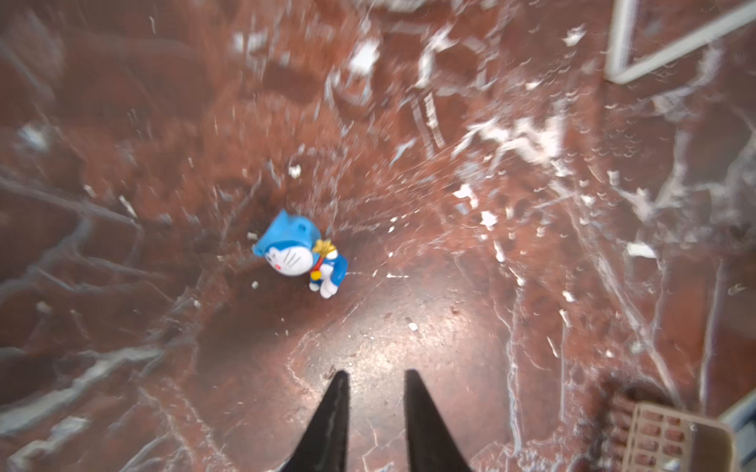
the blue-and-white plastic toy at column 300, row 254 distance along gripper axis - 5.0 cm
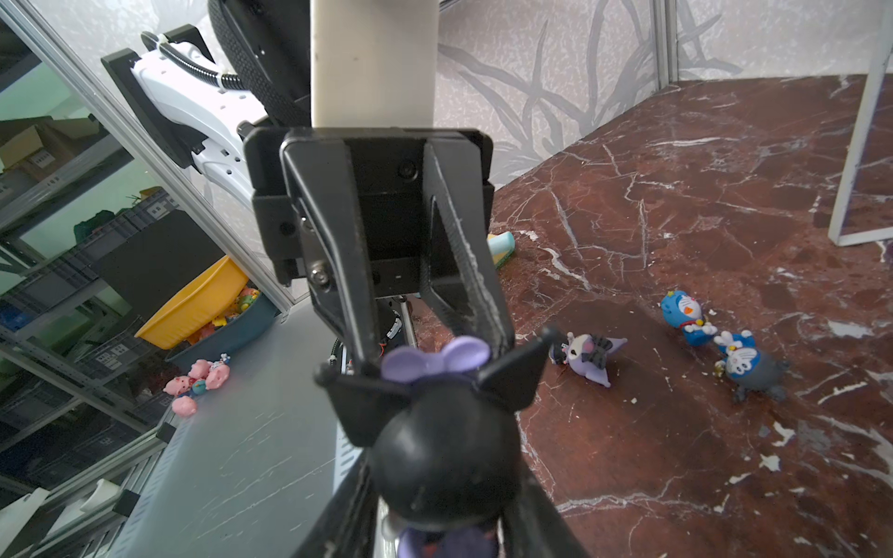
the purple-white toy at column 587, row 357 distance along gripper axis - 16.4 cm
